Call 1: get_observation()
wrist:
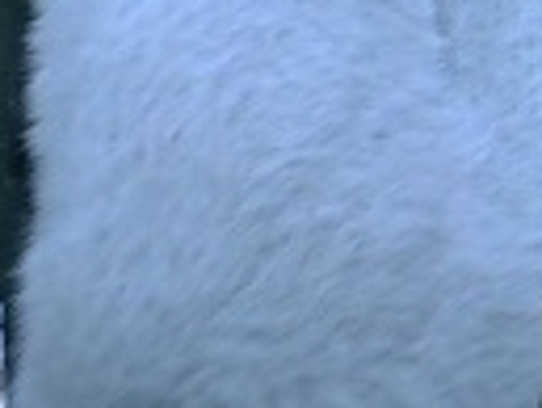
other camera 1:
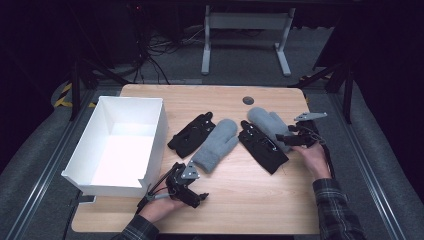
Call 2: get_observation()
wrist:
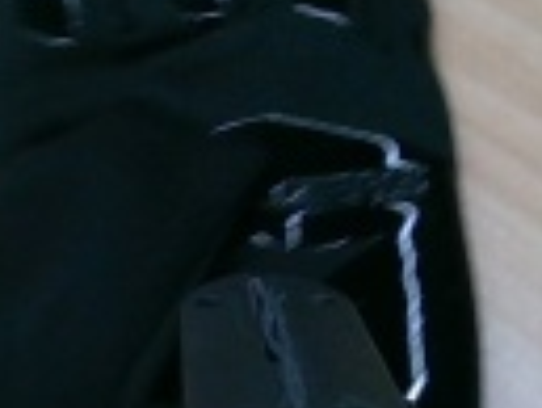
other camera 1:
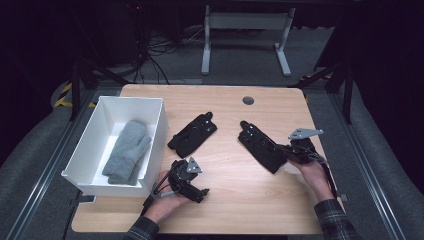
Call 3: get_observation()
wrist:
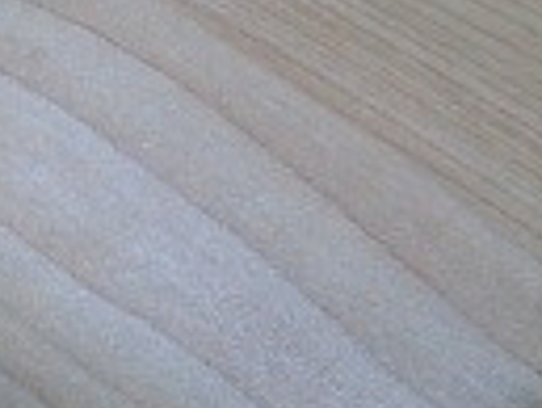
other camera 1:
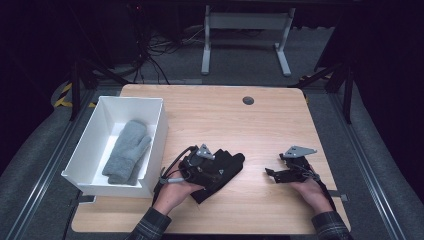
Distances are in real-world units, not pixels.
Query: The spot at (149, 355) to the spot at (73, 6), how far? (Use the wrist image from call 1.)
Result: 7.2 centimetres
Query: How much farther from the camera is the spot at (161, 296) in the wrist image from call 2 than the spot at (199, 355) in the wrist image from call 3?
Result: 3.1 centimetres
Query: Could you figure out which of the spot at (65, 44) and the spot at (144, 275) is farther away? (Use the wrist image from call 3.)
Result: The spot at (65, 44)
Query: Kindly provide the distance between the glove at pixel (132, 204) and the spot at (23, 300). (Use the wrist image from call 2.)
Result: 2.6 centimetres
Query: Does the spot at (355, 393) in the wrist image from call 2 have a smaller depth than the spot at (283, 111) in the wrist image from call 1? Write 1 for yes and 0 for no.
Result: 1
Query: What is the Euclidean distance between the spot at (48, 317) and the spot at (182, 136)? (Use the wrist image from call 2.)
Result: 4.4 centimetres
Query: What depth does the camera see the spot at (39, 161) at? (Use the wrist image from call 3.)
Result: 12.3 centimetres
